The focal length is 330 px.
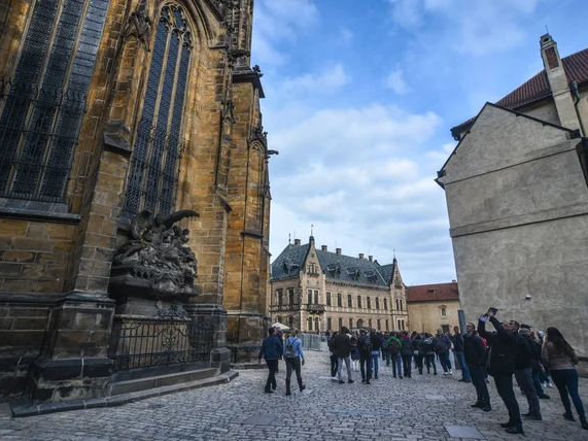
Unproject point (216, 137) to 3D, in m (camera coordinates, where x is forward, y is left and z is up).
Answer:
(11.76, 2.81, 3.00)

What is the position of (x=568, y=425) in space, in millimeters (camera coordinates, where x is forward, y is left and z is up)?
(5319, -4423, -3291)

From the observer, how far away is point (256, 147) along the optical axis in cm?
1588

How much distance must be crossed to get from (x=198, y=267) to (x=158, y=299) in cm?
217

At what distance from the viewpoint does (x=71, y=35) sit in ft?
29.3

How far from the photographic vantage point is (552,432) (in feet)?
16.1

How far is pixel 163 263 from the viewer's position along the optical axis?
8.48 m

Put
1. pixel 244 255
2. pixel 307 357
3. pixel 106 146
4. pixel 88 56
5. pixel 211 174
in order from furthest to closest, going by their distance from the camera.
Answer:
pixel 307 357 > pixel 244 255 > pixel 211 174 > pixel 88 56 > pixel 106 146

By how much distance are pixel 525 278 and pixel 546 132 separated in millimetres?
6344

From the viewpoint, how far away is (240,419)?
5125 millimetres

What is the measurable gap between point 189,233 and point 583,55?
2415 cm

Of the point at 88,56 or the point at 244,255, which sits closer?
the point at 88,56

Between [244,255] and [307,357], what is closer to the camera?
[244,255]

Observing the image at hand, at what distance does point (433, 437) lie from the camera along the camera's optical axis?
442 centimetres

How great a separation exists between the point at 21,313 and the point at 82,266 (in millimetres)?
1673

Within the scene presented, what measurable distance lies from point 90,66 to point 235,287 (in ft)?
28.5

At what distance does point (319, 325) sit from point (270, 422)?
4076 centimetres

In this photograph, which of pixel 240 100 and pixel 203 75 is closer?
pixel 203 75

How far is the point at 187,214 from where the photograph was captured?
363 inches

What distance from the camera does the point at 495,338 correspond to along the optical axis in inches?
214

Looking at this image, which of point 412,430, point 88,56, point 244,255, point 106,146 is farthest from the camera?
point 244,255

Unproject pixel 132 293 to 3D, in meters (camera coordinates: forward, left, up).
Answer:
(7.71, 3.86, -1.73)

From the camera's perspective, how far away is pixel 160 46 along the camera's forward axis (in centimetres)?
1116
